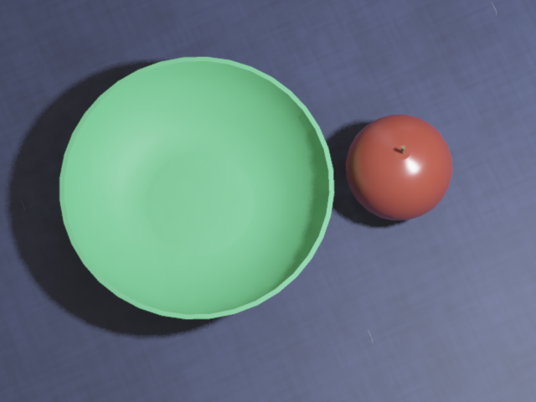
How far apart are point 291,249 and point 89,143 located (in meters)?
0.152

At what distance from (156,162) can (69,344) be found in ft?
0.449

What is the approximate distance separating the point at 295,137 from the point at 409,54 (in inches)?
4.30

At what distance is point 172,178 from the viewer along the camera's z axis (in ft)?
3.880

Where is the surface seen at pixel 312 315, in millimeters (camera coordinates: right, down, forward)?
(30, 76, 1159)

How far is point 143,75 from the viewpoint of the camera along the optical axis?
3.819ft

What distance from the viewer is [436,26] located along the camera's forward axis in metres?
1.218

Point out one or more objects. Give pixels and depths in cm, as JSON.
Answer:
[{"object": "bowl", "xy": [197, 188], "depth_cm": 118.1}]

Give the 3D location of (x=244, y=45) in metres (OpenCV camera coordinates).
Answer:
(-0.016, -0.108, 1.214)

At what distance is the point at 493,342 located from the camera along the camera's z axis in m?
1.153

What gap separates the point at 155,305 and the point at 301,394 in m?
0.113

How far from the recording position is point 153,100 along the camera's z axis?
1.179m

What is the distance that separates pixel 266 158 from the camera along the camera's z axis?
1182 mm

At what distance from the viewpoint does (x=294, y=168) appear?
117.1 centimetres

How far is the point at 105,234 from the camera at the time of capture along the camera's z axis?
1.159 m
